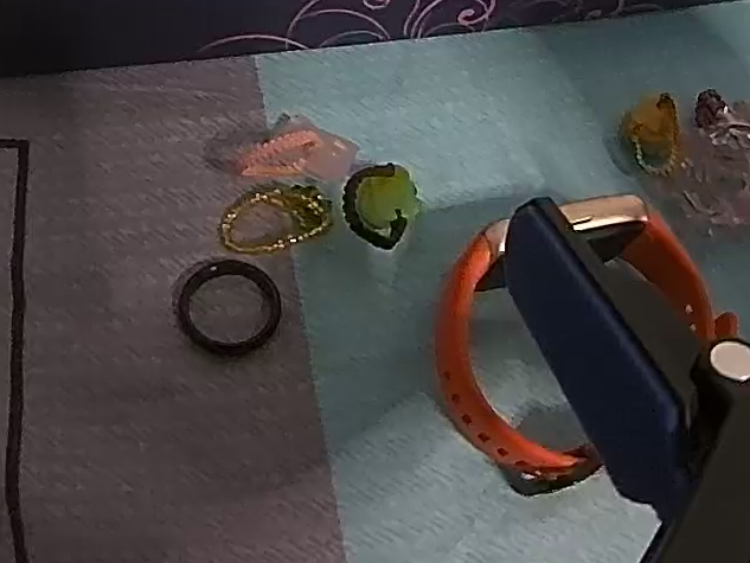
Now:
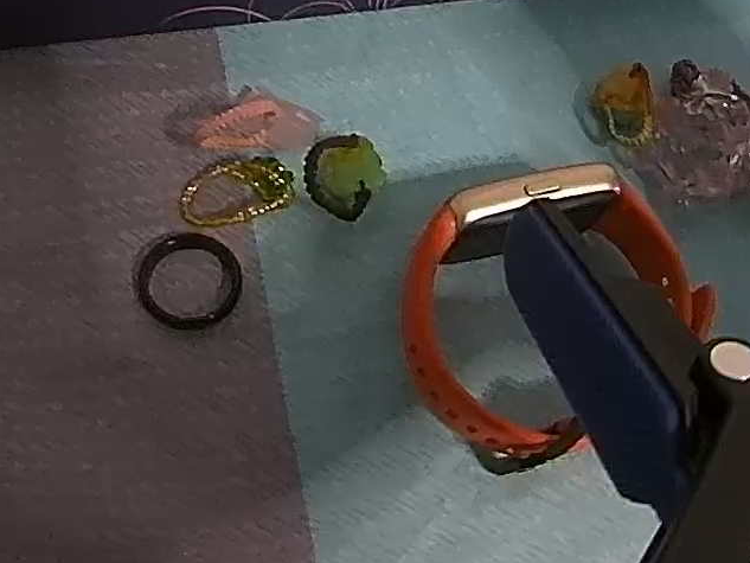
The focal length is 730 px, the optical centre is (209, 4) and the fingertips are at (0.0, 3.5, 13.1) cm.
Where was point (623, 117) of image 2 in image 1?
[651, 148]
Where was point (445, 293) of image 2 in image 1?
[478, 319]
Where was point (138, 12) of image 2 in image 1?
[177, 39]
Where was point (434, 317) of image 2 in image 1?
[468, 343]
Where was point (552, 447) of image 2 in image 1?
[579, 469]
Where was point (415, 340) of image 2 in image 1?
[449, 366]
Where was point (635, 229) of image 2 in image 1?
[661, 257]
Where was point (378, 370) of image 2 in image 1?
[412, 395]
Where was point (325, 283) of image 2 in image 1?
[361, 310]
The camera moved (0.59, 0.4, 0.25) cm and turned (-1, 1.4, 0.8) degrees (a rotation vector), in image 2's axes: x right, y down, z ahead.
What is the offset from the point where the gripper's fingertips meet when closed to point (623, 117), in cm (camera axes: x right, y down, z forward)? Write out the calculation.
In image 1: (651, 148)
Lens distortion: too large to triangulate
Depth ≈ 16.7 cm
Right of the camera ≈ 10.8 cm
Down from the camera ≈ 3.0 cm
Offset = (right, down, depth) - fingertips = (10.8, 3.0, 16.7) - (0.0, 3.5, 13.1) = (10.8, -0.5, 3.6) cm
Would the fingertips close on that exact spot? no
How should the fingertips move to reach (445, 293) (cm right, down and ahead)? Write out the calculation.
In image 1: (478, 319)
Lens distortion: too large to triangulate
Depth ≈ 14.7 cm
Right of the camera ≈ 5.2 cm
Down from the camera ≈ 6.4 cm
Offset = (right, down, depth) - fingertips = (5.2, 6.4, 14.7) - (0.0, 3.5, 13.1) = (5.2, 2.9, 1.6) cm
Would the fingertips close on that exact spot? no
